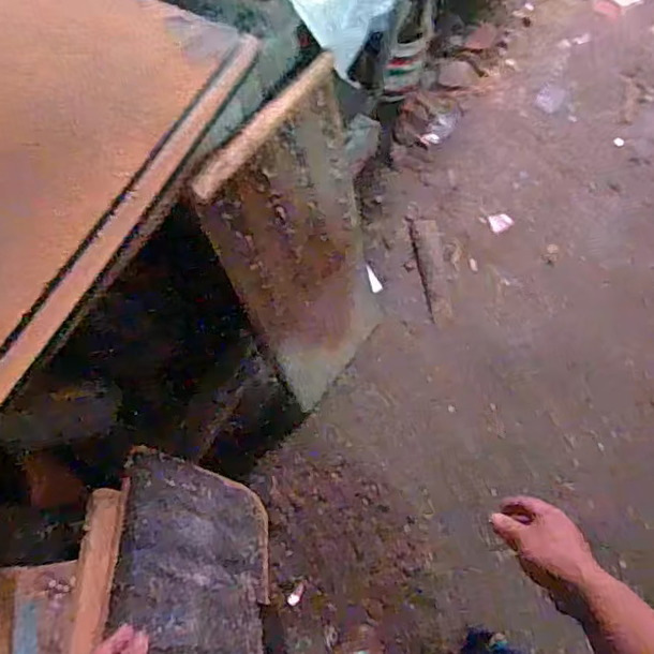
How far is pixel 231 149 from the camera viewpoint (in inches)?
35.02

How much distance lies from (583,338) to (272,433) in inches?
32.11

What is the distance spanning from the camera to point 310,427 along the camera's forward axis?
4.583 feet

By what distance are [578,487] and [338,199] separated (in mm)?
854

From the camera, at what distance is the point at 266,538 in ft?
4.367

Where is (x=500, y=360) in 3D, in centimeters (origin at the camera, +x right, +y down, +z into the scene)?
(42.4, 8.3, 154.2)

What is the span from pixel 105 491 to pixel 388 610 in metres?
0.662

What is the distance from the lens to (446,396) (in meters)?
1.472

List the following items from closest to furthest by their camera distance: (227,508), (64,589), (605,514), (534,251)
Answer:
(64,589), (227,508), (605,514), (534,251)

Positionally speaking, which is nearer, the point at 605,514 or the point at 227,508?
the point at 227,508

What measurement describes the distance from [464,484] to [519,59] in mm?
1242

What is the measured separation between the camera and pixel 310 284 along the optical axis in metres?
1.167

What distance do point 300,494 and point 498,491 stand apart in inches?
17.04

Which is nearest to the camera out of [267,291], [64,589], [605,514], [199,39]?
[199,39]

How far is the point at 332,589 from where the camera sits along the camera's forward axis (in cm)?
132.7

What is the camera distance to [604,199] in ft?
5.481

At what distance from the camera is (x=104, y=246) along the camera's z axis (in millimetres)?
743

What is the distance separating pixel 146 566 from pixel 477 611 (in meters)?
0.679

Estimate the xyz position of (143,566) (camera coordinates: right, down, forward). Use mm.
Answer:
(-300, 390, 1026)

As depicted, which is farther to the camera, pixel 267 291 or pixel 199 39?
pixel 267 291

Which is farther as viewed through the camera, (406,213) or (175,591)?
(406,213)

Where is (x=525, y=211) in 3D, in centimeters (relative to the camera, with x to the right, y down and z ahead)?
(52.9, -30.7, 167.7)

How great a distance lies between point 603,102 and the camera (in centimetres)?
180.3
